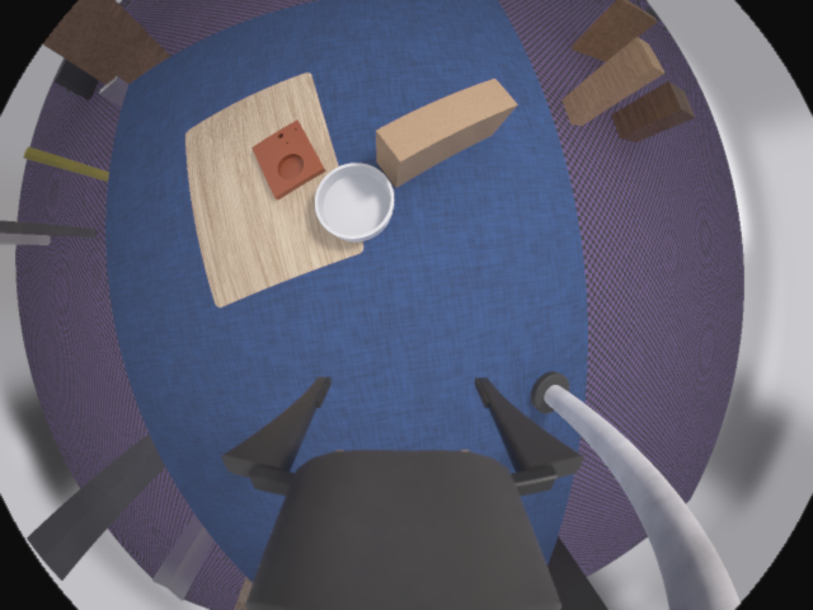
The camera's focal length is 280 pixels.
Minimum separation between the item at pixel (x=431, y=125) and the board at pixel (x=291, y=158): 8.9 cm
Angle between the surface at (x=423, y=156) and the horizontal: 90°
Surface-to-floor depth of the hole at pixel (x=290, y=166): 1.5 cm
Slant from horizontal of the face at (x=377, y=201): 0°
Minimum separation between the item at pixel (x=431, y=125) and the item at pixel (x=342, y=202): 1.2 cm
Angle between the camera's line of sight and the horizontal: 82°
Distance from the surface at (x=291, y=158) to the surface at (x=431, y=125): 25.6 cm
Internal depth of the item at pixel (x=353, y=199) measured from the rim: 3.9 cm
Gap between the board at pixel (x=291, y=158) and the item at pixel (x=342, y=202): 2.6 cm
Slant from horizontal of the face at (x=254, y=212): 0°
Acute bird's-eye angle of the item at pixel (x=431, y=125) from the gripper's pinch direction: 35°
